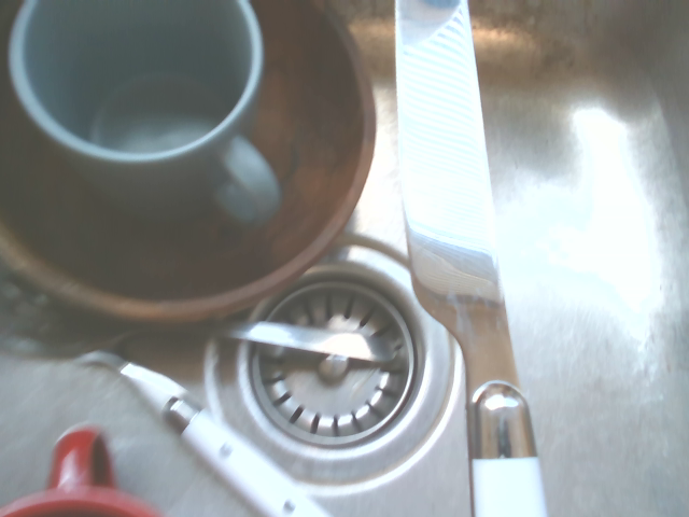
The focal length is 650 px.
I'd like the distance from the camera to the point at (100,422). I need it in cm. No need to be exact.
I'd estimate 24 cm.
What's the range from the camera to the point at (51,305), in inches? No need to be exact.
The camera is 10 in from the point at (51,305).
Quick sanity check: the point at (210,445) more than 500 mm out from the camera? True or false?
false
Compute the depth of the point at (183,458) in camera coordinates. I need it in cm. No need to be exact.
24 cm.
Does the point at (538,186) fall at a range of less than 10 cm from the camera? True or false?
false
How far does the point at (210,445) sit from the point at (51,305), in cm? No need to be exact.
My estimate is 8 cm.
